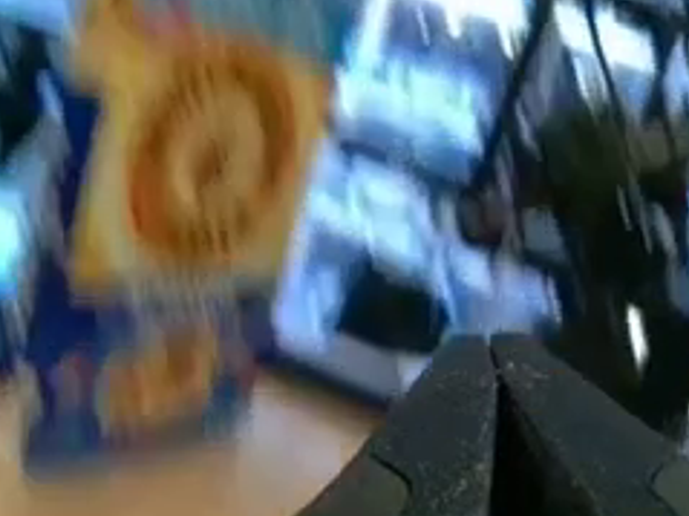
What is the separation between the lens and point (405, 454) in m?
0.075

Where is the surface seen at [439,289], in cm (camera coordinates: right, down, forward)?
(33.9, 10.9, 330.0)

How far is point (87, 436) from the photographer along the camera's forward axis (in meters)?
0.583

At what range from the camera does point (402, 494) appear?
6.8 cm

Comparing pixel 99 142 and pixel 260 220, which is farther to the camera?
pixel 260 220

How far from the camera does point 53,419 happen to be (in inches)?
21.87

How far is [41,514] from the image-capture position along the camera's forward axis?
527 mm

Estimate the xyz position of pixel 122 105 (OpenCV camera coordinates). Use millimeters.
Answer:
(-121, -84, 515)

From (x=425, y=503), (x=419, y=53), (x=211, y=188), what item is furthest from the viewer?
(x=419, y=53)

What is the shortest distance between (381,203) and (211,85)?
3202 millimetres

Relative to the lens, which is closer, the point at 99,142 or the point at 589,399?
the point at 589,399

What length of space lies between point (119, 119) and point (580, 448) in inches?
18.60

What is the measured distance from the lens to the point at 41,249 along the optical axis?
0.520 meters

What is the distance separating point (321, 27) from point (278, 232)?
144 mm

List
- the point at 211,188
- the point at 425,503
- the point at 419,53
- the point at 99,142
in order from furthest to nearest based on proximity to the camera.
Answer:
1. the point at 419,53
2. the point at 211,188
3. the point at 99,142
4. the point at 425,503

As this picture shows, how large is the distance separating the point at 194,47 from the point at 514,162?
0.834 m

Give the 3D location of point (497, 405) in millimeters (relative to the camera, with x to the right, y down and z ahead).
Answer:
(14, 14, 87)

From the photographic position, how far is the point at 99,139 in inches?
20.14

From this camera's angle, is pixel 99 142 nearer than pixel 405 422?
No

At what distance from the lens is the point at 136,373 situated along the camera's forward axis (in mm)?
595

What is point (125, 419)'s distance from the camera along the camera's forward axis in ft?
1.975

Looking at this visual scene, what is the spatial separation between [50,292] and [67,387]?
65 mm

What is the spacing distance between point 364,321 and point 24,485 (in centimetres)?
297.3
